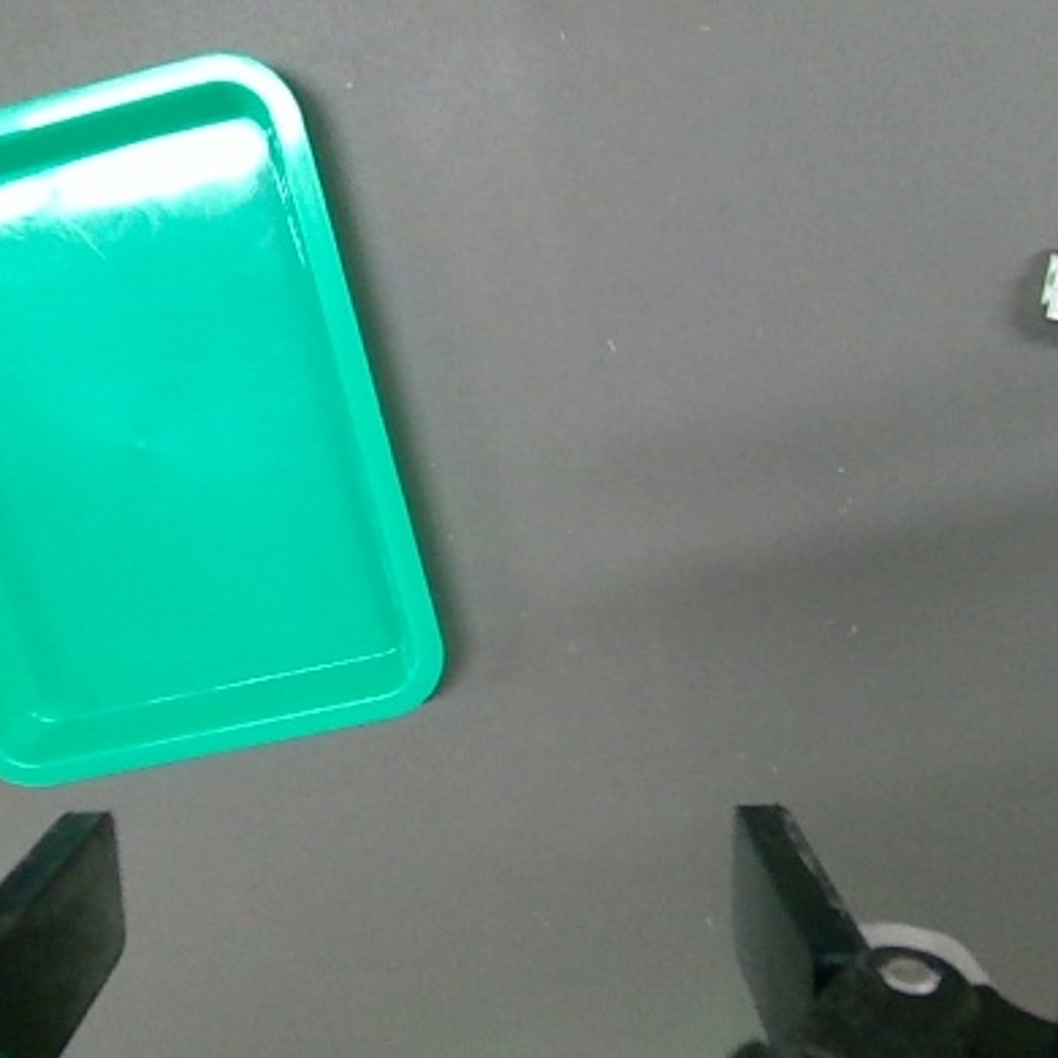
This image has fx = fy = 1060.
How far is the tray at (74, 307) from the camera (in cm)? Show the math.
Actual size ~ 33.2 cm
Edges: (18, 107), (191, 754)
Apparent size = sqrt((191 - 18)**2 + (754 - 107)**2) = 670 px
Depth = focal length * actual size / apparent size = 1060 * 33.2 / 670 = 52.5 cm
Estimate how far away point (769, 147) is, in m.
0.49
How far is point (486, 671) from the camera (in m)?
0.57
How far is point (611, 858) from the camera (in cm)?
59.1
